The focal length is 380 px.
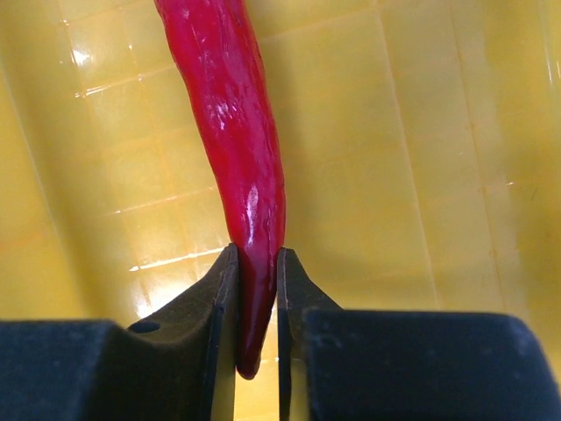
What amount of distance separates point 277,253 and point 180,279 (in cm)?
6.4

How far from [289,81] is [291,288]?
0.093 meters

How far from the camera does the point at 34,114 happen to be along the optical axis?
16.4 cm

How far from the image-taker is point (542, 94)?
5.88 inches

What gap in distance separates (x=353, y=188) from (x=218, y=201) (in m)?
0.058

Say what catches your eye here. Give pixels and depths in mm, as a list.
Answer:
- yellow tray [443, 175]: 158 mm
- red chili [237, 132]: 125 mm

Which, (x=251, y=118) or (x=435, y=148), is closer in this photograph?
(x=251, y=118)

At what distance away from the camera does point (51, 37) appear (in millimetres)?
160

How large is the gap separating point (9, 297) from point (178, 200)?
0.073 metres

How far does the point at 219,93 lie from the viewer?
123mm

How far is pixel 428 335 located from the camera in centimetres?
3.3

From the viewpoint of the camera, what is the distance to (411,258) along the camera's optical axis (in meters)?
0.165

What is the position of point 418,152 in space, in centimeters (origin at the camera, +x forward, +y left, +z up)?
(15.7, -5.7, 2.4)

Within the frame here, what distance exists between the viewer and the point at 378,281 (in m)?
0.167

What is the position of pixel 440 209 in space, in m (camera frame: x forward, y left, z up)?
(0.160, -0.067, 0.001)

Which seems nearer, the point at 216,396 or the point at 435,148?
the point at 216,396

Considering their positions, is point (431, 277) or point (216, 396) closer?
point (216, 396)

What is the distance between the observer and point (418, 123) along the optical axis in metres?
0.155
